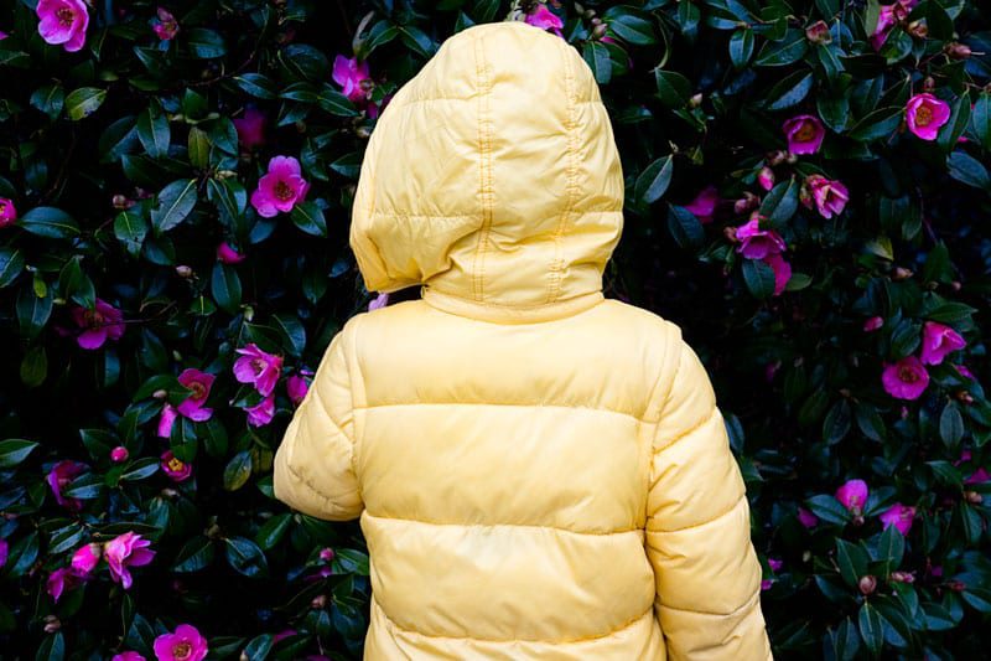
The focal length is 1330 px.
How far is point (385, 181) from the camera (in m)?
1.173
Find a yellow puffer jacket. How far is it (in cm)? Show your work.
Pixel: (518, 390)
Edge pixels: (444, 47), (582, 657)
Size in pixels = √((582 − 444)² + (657 − 47)²) = 625 px
Physical size ≈ 56.3 cm
Depth = focal length × physical size ÷ size in pixels = 1330 × 56.3 ÷ 625 = 119.8 cm
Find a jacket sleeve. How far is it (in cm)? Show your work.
Pixel: (322, 445)
Edge pixels: (315, 515), (337, 334)
Size in pixels = √((337 − 315)² + (515 − 334)²) = 182 px
Physical size ≈ 17.2 cm
Depth = focal length × physical size ÷ size in pixels = 1330 × 17.2 ÷ 182 = 125.7 cm
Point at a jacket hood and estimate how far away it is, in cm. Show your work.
Pixel: (492, 175)
Edge pixels: (437, 292), (556, 36)
Size in pixels = √((556 − 437)² + (292 − 36)²) = 282 px
Physical size ≈ 24.5 cm
Depth = focal length × physical size ÷ size in pixels = 1330 × 24.5 ÷ 282 = 115.5 cm
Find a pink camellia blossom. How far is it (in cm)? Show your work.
Pixel: (280, 187)
Edge pixels: (261, 215), (297, 161)
Size in pixels = √((297 − 261)² + (215 − 161)²) = 65 px
Physical size ≈ 7.2 cm
Depth = focal length × physical size ÷ size in pixels = 1330 × 7.2 ÷ 65 = 147.3 cm
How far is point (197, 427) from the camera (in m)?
1.534
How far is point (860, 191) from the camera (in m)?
1.603
